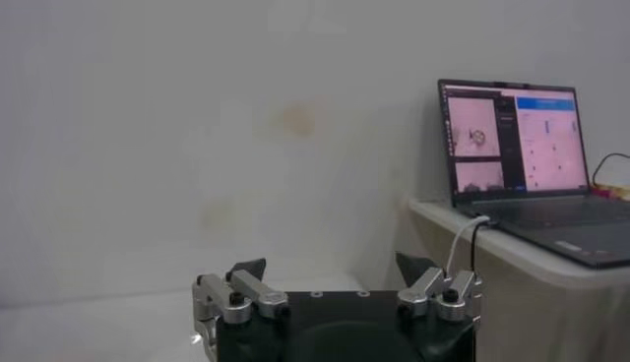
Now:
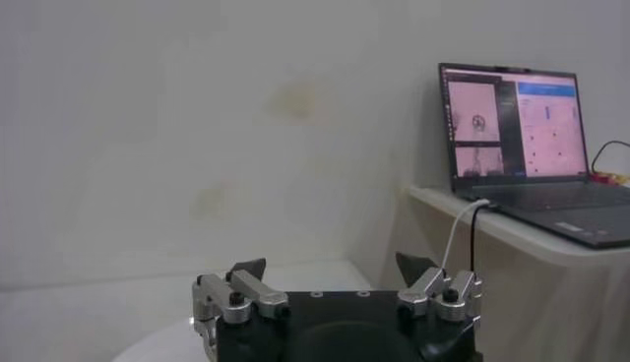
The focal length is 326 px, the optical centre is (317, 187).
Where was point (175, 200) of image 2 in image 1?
[178, 216]
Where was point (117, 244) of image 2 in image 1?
[121, 260]
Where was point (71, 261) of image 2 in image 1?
[75, 277]
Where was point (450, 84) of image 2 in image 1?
[449, 99]
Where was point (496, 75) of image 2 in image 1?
[496, 90]
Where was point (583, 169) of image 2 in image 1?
[583, 183]
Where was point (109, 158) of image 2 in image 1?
[114, 176]
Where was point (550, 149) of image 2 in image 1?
[550, 162]
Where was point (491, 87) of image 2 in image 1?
[491, 102]
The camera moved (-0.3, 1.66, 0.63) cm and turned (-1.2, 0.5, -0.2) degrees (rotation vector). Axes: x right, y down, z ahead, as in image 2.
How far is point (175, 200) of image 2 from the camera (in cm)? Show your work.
In image 1: (178, 216)
Lens distortion: small
With the camera's turn undone = (178, 216) rotated by (1.2, -0.5, 0.2) degrees = (175, 209)
Shift in y = 209 - 200 = 9 px, too small to triangulate
Estimated depth: about 57.4 cm
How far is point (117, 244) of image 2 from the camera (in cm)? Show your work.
In image 1: (121, 260)
Lens distortion: small
With the camera's turn undone = (121, 260) rotated by (1.2, -0.5, 0.2) degrees = (118, 253)
Shift in y = 253 - 244 = 9 px, too small to triangulate
Estimated depth: about 56.4 cm
